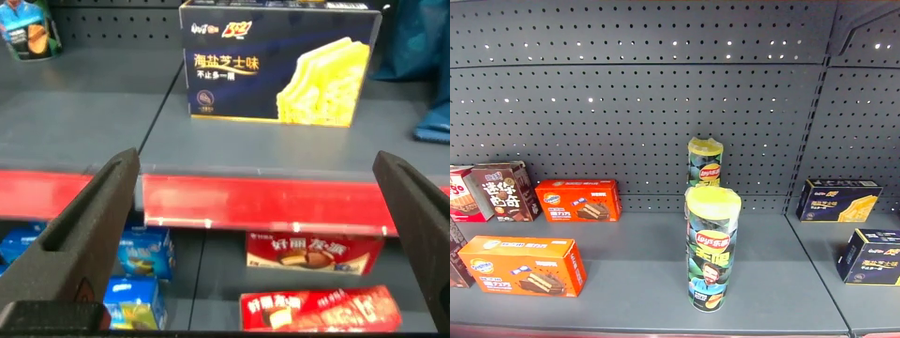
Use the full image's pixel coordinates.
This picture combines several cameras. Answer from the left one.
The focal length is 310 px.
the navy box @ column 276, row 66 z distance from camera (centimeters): 30.3
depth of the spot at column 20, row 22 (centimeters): 42.5
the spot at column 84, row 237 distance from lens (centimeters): 8.0
